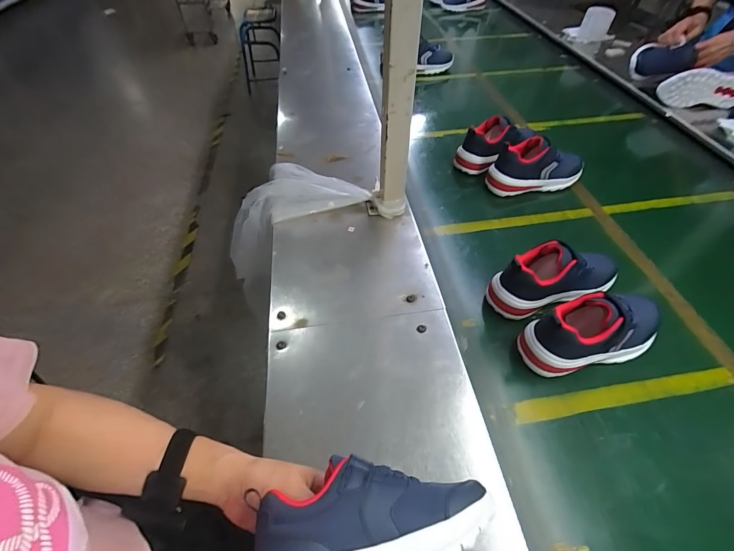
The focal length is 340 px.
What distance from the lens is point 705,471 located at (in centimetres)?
41.0

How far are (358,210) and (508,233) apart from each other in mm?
301

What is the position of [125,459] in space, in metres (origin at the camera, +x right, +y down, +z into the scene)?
(-0.224, 0.170, 0.318)

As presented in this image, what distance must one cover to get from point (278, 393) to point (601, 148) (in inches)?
46.32

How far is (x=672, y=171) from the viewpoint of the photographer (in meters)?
1.005

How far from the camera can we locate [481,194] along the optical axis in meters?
0.776

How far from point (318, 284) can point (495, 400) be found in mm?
313

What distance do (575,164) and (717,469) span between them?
0.587m

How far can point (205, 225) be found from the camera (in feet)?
5.391

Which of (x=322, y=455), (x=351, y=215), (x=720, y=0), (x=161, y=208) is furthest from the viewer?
(x=161, y=208)

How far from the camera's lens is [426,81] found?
1.168 m

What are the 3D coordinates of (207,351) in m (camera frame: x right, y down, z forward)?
(-0.587, 0.278, 1.265)

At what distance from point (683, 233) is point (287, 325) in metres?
1.099

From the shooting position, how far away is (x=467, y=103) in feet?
4.069

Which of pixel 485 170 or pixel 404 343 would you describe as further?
pixel 485 170

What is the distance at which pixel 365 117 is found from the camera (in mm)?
908

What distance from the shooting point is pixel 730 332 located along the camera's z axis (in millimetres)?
994

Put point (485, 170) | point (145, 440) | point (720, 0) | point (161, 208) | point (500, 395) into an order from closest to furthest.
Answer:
point (145, 440) → point (500, 395) → point (485, 170) → point (720, 0) → point (161, 208)

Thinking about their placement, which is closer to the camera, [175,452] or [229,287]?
[175,452]

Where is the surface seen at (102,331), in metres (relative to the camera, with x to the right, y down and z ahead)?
(-1.037, 0.218, 1.347)

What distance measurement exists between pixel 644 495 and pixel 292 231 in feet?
2.093

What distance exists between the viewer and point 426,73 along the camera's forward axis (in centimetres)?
115.6

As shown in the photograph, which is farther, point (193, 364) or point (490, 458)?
point (193, 364)
